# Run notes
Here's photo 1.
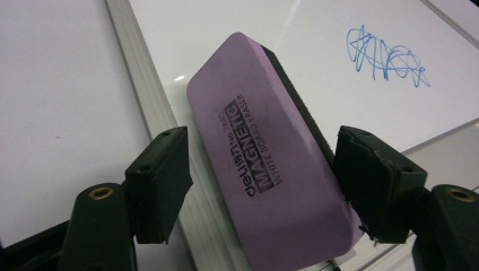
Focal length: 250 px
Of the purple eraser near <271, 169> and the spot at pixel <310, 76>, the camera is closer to the purple eraser near <271, 169>.
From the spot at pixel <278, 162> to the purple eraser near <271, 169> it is 4 mm.
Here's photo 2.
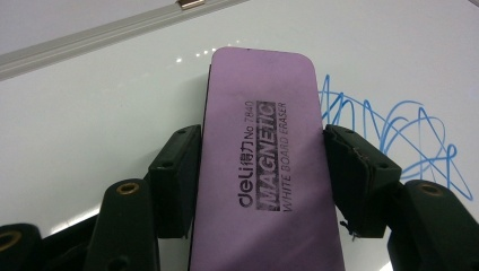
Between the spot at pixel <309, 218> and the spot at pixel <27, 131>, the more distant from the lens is the spot at pixel <27, 131>.
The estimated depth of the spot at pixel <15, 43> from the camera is 152 mm.
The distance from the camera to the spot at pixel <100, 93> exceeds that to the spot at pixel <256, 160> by 50 mm.
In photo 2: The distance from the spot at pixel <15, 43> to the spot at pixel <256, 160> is 173 mm.
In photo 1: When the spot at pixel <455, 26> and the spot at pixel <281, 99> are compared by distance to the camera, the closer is the spot at pixel <281, 99>.
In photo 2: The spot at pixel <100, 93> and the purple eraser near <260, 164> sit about 104 mm from each other.
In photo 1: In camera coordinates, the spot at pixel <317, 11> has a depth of 275 mm.
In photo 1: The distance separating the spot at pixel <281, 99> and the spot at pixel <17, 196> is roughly 133 mm.
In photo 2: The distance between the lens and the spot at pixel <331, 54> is 166 mm.
